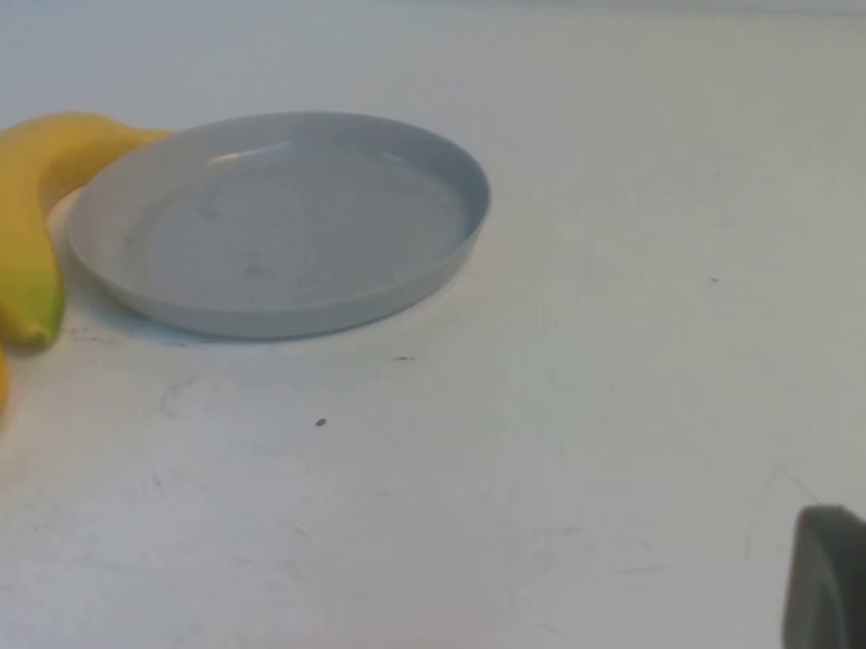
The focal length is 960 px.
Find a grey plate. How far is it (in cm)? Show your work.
Pixel: (273, 226)
Edges: (70, 237), (484, 214)
Apparent size = sqrt((484 - 70)^2 + (237 - 214)^2) = 415 px
Real size ≈ 17.9 cm
Distance = focal length * real size / apparent size = 960 * 17.9 / 415 = 41.4 cm
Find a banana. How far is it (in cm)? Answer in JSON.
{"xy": [51, 154], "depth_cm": 43.7}
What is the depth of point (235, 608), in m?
0.281
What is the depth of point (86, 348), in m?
0.380
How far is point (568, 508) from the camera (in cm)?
31.6
